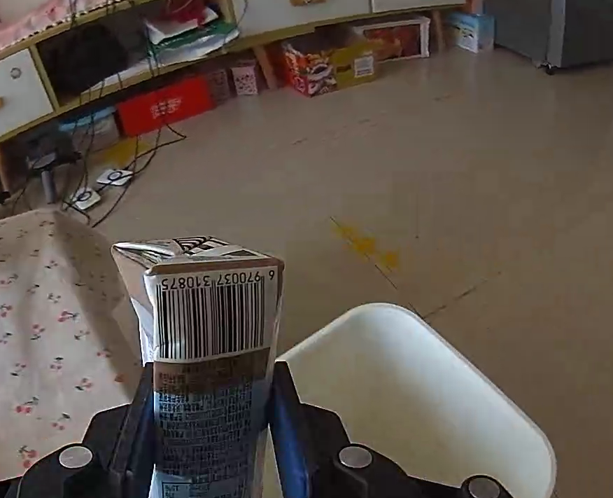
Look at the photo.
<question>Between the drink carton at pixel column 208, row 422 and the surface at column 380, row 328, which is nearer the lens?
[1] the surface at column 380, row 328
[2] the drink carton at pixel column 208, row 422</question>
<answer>2</answer>
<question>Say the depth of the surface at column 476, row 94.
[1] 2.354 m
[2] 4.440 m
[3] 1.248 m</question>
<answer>3</answer>
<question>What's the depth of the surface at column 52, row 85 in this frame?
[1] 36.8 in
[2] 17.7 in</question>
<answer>1</answer>
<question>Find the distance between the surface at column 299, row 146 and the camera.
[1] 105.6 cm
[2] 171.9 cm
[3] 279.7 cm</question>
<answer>1</answer>
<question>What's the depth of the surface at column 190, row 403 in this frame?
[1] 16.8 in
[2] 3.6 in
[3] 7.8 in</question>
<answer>2</answer>
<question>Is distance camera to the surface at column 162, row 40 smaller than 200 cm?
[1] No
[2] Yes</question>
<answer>2</answer>
